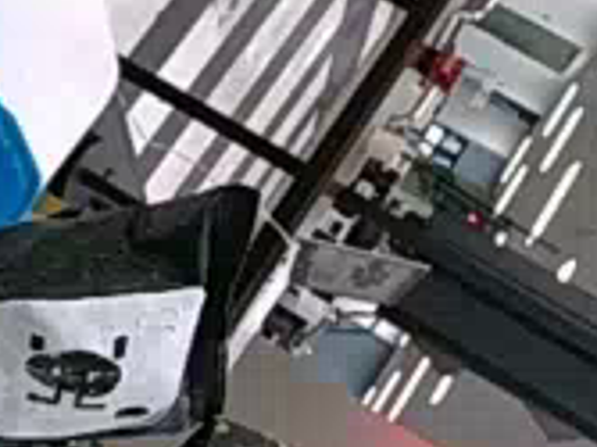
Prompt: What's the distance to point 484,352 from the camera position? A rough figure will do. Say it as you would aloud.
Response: One hundred eighty-nine centimetres

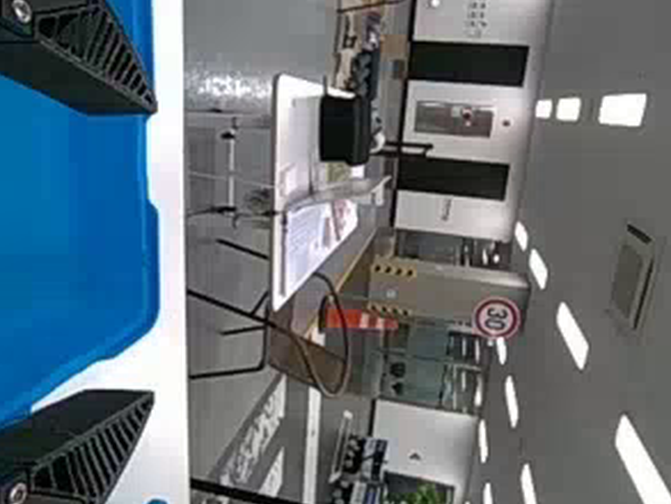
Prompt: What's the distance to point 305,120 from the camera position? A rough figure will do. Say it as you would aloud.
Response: One hundred thirty-nine centimetres

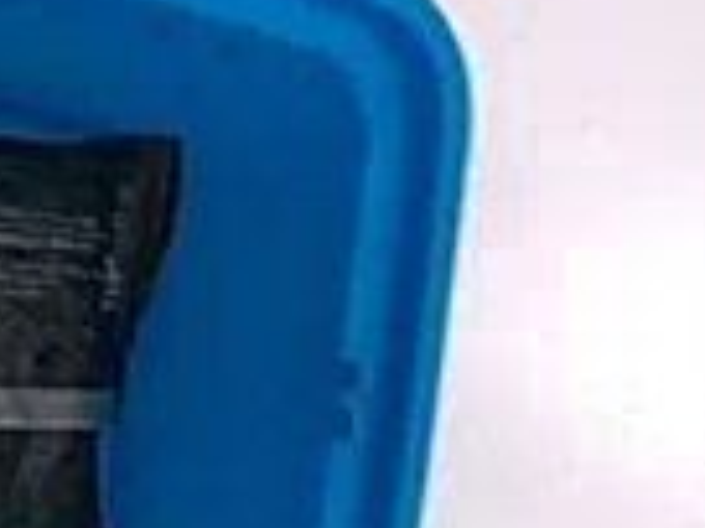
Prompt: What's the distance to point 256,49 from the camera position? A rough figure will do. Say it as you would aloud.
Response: Nineteen centimetres

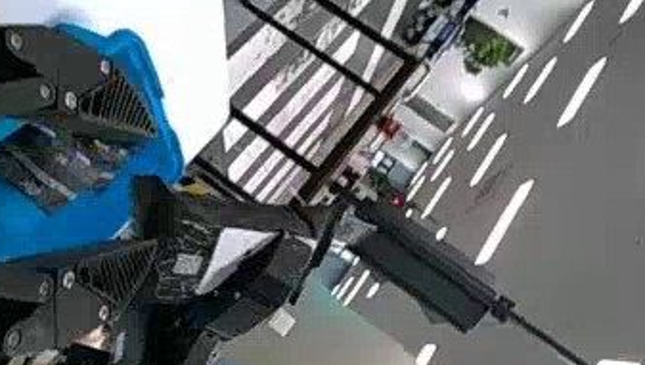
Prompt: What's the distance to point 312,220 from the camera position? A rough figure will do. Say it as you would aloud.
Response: Twenty-seven centimetres

